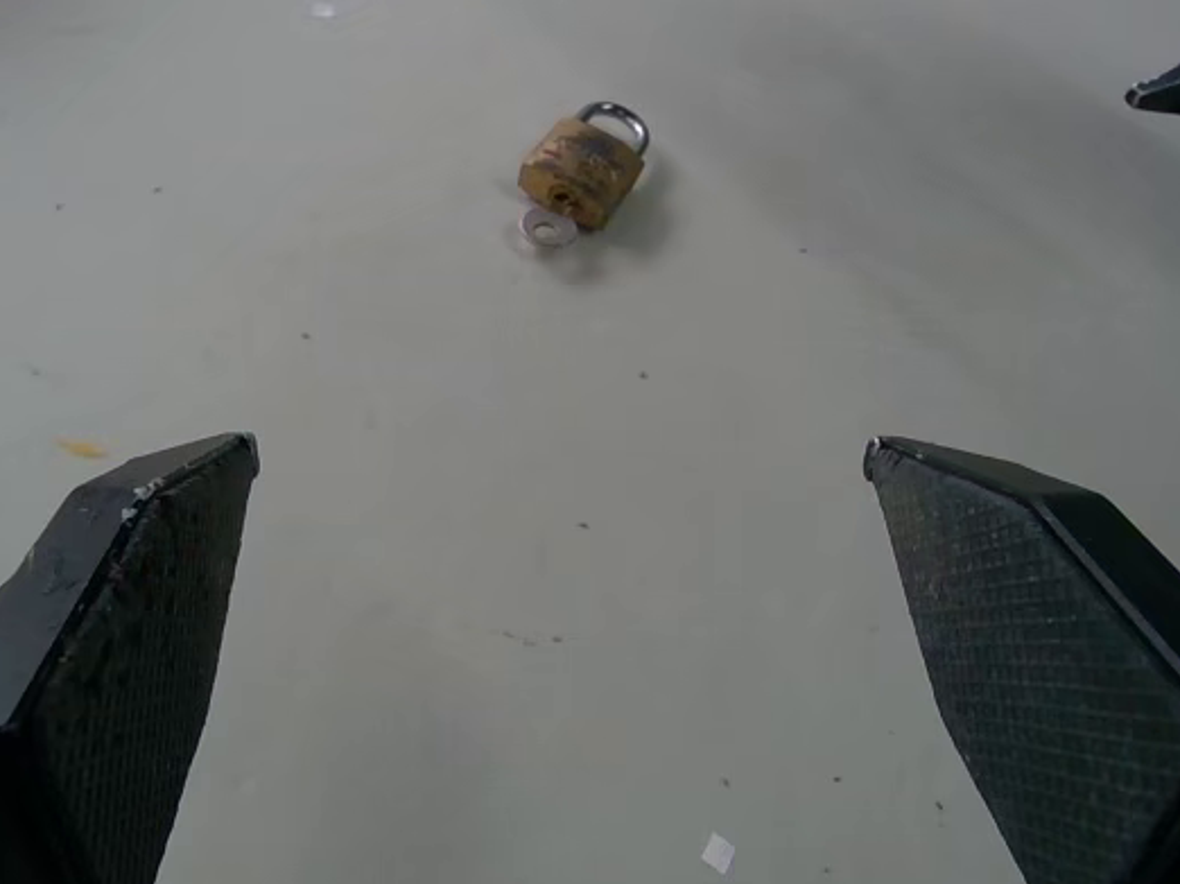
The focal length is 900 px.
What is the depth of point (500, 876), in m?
0.114
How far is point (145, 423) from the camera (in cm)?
15.4
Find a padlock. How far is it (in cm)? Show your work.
Location: (584, 168)
Endpoints: (550, 133), (628, 191)
Apparent size = sqrt((628 - 550)^2 + (191 - 133)^2) = 97 px
True size ≈ 2.4 cm
Depth = focal length * true size / apparent size = 900 * 2.4 / 97 = 22.3 cm
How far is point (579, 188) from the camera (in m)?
0.208
